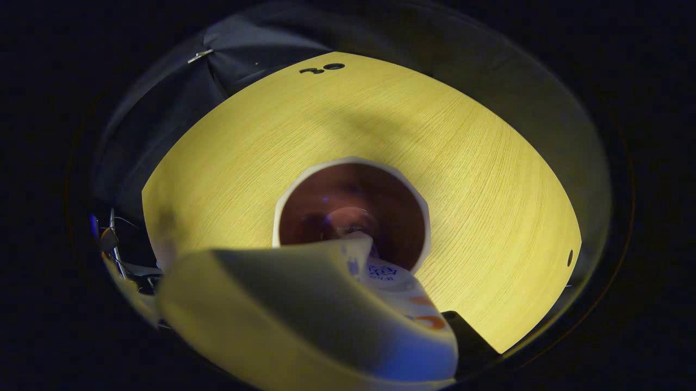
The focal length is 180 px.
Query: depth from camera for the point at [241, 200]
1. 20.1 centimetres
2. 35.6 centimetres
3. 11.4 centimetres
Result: 1. 20.1 centimetres
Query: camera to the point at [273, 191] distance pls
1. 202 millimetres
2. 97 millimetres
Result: 1. 202 millimetres
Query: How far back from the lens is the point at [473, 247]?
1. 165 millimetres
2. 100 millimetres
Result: 1. 165 millimetres
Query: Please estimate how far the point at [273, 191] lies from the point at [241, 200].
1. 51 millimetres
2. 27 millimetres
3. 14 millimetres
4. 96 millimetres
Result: 1. 51 millimetres
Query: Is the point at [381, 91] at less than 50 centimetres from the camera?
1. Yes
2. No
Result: 1. Yes
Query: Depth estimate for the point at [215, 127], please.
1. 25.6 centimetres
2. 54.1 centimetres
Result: 1. 25.6 centimetres
